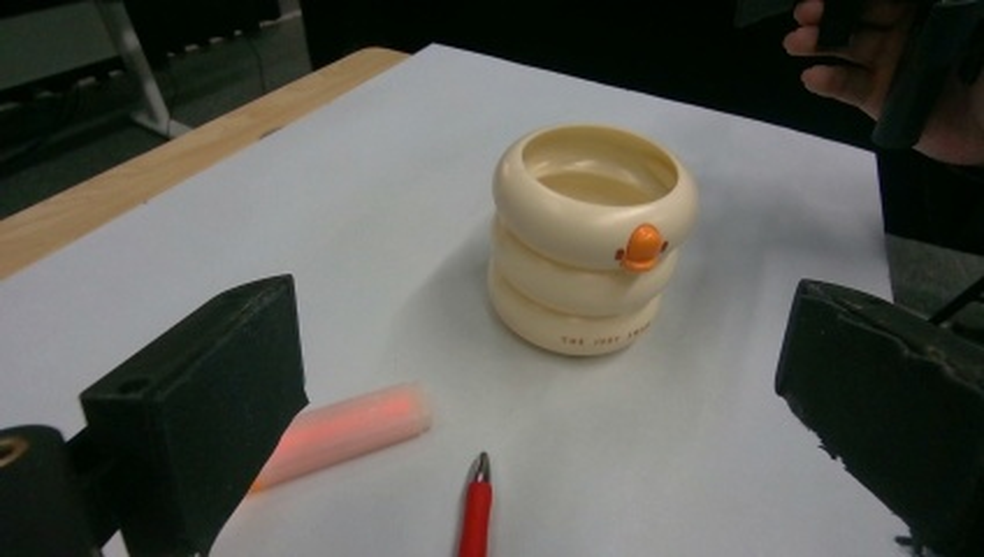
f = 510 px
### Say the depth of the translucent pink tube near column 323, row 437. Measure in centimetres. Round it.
23cm.

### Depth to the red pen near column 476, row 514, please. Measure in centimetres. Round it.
21cm.

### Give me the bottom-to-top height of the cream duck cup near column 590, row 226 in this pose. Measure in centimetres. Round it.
10cm.

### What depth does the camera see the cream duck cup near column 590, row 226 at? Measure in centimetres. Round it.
22cm.

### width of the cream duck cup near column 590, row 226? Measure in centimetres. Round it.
9cm.

